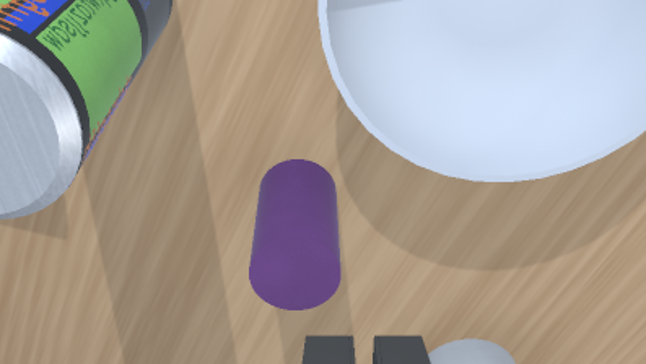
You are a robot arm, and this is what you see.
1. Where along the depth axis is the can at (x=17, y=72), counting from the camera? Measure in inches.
5.9 in
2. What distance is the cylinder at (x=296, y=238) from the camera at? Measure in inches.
10.3 in
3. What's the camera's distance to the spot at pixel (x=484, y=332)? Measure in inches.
14.6 in
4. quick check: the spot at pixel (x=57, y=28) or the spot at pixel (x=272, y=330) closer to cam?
The spot at pixel (x=57, y=28)
